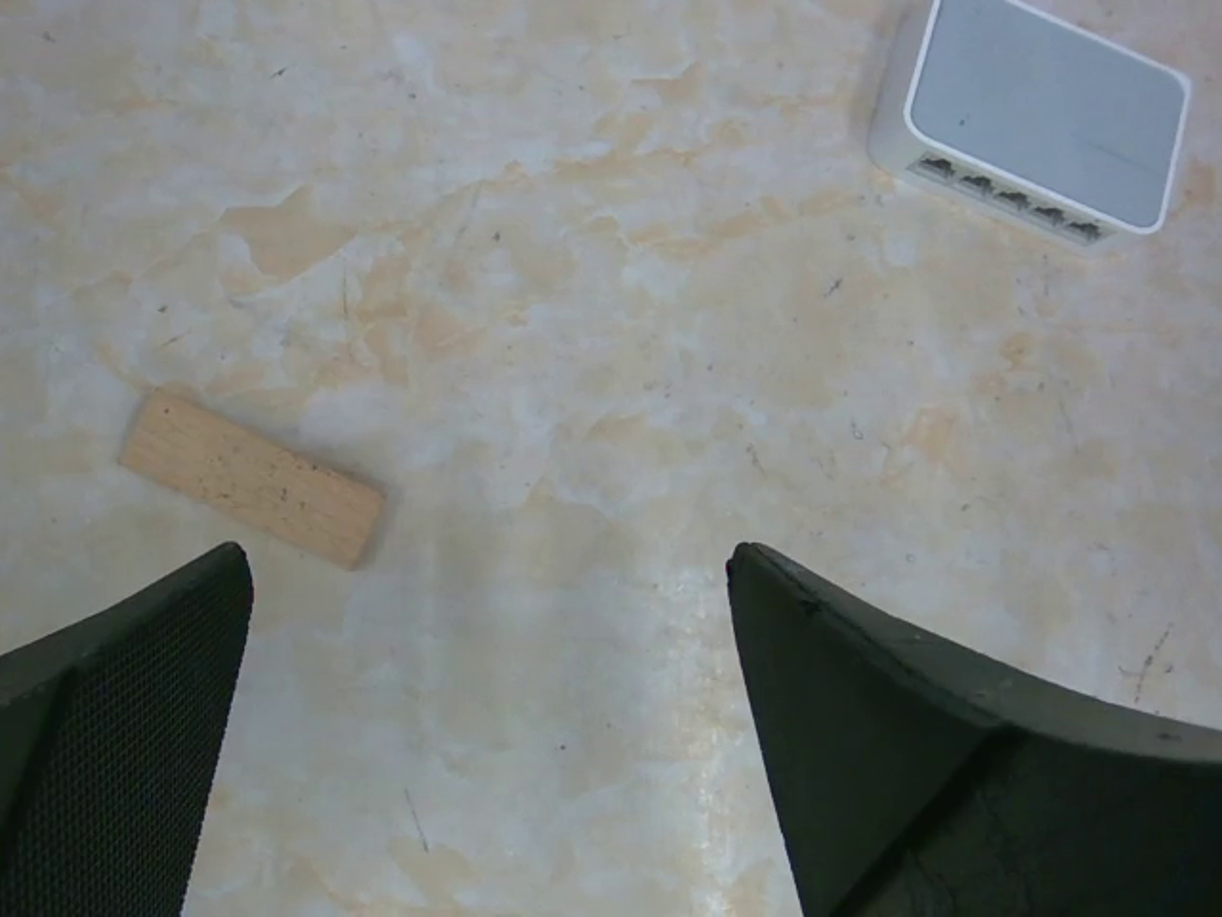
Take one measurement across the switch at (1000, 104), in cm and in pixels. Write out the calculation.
Actual span: about 11.0 cm
Opposite edges: (890, 60), (1176, 176)
Span in pixels = sqrt((1176 - 890)^2 + (176 - 60)^2) = 309 px
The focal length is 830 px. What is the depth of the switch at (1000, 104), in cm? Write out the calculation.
Depth = focal length * actual span / span in pixels = 830 * 11.0 / 309 = 29.5 cm
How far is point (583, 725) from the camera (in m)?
0.257
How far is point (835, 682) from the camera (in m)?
0.104
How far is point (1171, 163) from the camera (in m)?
0.292
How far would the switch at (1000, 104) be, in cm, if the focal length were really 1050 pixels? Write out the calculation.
Depth = focal length * actual span / span in pixels = 1050 * 11.0 / 309 = 37.4 cm
